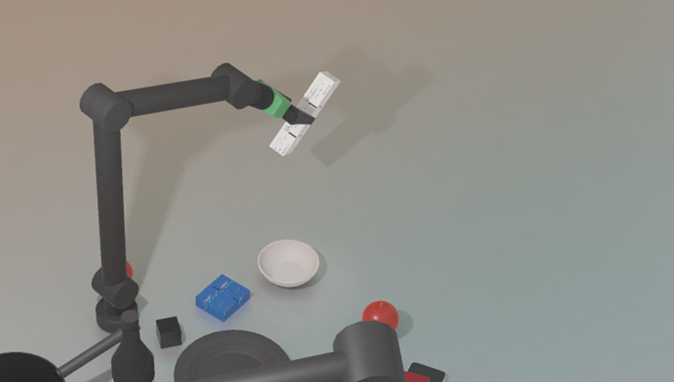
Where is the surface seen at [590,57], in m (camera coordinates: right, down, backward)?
(0.602, -0.317, -3.885)

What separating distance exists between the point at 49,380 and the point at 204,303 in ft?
1.20

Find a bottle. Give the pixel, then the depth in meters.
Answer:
(132,353), 2.837 meters

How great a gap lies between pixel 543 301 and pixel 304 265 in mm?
487

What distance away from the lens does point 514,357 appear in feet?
10.41

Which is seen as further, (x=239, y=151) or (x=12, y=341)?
(x=239, y=151)

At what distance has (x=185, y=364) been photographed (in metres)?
3.11

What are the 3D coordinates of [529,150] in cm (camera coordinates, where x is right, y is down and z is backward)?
(42.8, -8.9, -362.7)

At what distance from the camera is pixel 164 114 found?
3.66 m

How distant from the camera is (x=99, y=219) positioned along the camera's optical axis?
300.3 cm

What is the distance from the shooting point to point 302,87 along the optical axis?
147.78 inches

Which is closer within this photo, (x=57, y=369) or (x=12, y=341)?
(x=57, y=369)

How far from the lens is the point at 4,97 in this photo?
12.079 ft

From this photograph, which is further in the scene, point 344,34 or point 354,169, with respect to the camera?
point 344,34

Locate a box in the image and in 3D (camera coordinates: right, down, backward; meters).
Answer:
(222, 298), at (-0.225, 0.211, -3.219)

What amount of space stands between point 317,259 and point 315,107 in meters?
0.31

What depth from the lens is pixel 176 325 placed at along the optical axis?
3140mm

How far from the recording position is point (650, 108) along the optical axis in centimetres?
375.4

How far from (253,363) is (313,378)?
63.8cm
